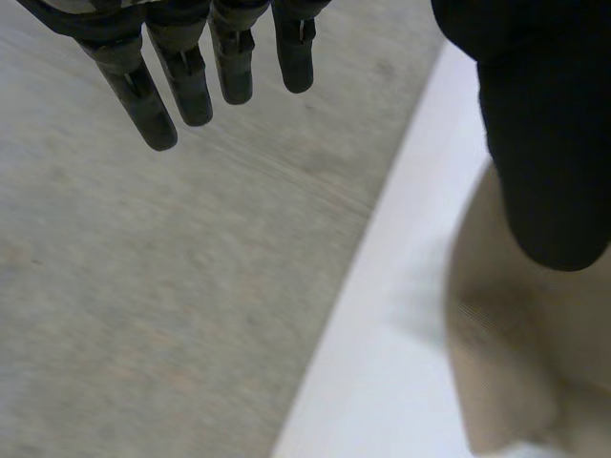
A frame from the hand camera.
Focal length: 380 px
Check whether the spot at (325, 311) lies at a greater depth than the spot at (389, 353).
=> yes
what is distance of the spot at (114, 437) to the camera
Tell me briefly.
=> It's about 46.4 cm away.
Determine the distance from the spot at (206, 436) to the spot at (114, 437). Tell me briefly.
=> The distance is about 11.3 cm.
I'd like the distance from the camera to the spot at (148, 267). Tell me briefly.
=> About 48.8 cm from the camera.
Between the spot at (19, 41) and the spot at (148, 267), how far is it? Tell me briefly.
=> Approximately 33.6 cm.
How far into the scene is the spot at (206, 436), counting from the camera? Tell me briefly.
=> 48.4 cm from the camera.
